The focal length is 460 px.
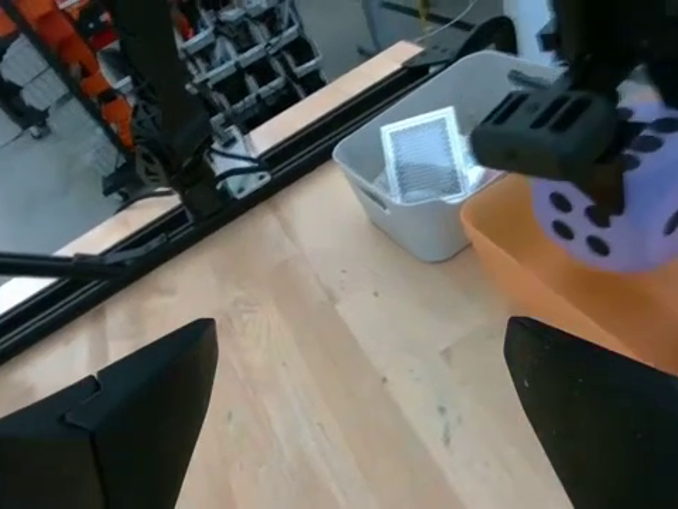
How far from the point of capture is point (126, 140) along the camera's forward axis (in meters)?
2.364

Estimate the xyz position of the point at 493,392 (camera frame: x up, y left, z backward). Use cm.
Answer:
(-9.5, -10.6, -32.0)

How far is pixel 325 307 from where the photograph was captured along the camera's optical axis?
1.384 feet

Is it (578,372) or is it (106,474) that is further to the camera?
(578,372)

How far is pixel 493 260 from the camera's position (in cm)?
33.8

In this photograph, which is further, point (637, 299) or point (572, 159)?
point (637, 299)

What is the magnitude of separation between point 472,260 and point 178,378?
0.351 m

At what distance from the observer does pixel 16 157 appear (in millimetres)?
3616

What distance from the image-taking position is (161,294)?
52.0 cm

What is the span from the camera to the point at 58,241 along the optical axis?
93.92 inches

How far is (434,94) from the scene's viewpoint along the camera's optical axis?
466mm

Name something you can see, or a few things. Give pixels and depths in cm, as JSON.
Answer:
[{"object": "die", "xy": [633, 176], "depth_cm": 25.5}, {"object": "grey card bin", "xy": [421, 212], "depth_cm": 36.7}]

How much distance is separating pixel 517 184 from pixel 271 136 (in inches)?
15.91

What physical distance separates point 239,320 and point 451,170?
244mm

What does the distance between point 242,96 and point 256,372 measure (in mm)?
1878

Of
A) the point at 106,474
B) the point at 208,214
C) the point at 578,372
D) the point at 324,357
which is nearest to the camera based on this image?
the point at 106,474

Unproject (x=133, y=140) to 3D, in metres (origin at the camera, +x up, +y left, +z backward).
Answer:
(0.120, 0.217, -0.472)

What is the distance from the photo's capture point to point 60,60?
2062 millimetres
